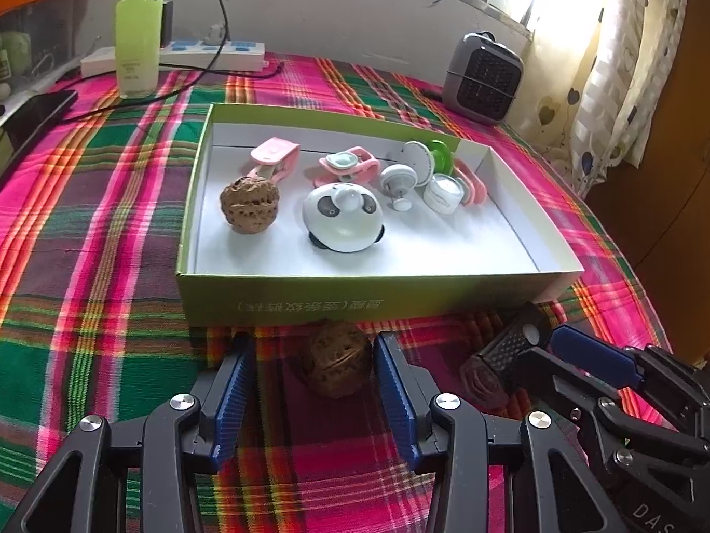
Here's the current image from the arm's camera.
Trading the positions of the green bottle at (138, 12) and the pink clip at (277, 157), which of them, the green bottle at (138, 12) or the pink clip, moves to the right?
the green bottle

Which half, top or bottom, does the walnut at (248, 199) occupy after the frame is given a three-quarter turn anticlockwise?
top

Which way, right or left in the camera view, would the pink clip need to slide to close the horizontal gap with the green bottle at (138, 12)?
left

